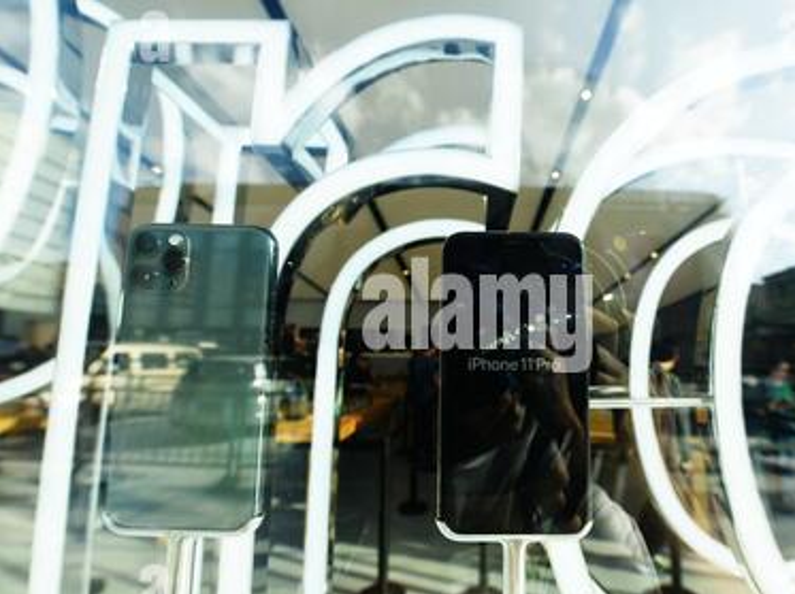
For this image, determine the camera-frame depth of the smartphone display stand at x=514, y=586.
26 centimetres.
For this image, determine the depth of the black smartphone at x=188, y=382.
28 centimetres.
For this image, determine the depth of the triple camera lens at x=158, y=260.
27 centimetres.
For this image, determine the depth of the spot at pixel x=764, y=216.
32 centimetres.
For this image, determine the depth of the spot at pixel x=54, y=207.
33 centimetres.
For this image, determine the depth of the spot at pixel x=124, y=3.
33 centimetres.
